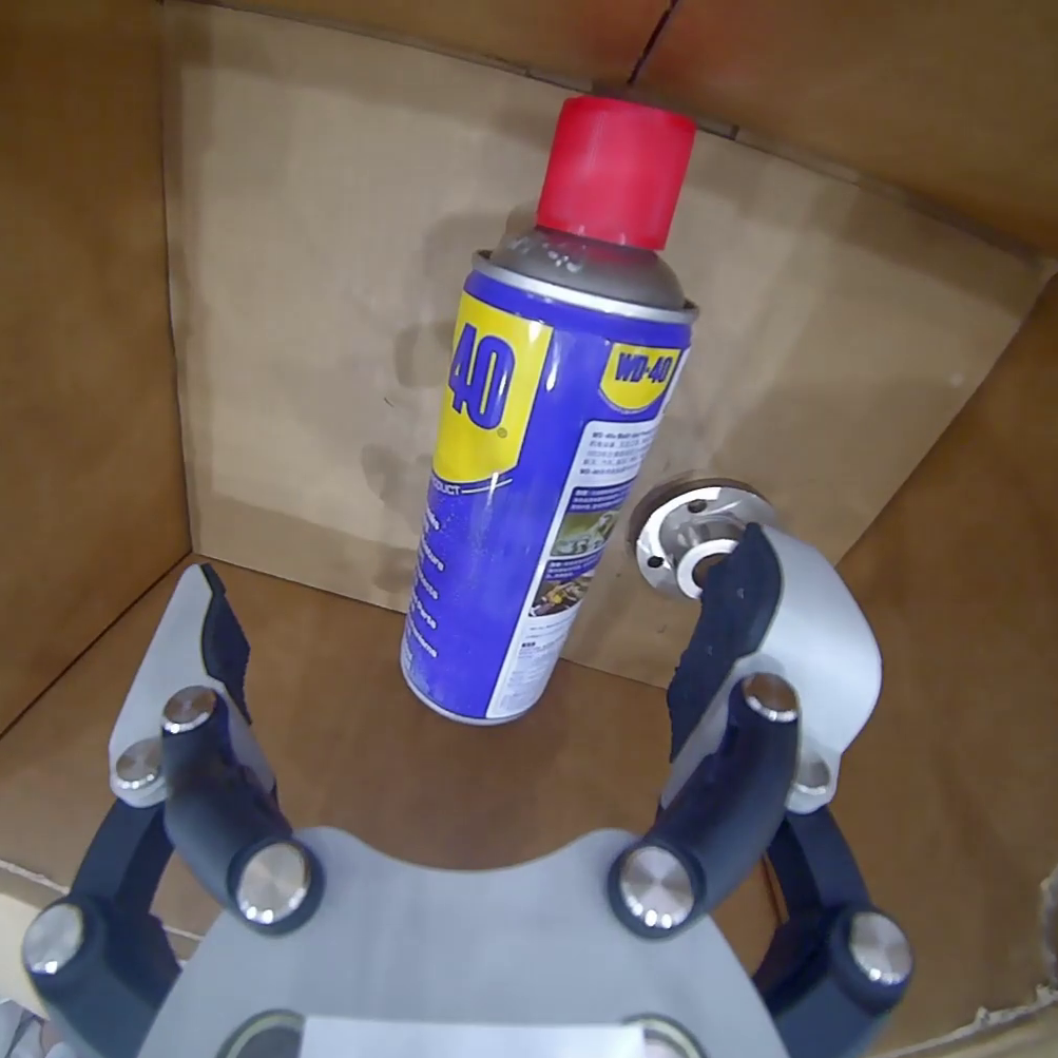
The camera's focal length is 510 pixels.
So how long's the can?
19.0 cm.
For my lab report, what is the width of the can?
5.8 cm.
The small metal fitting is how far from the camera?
19.1 cm.
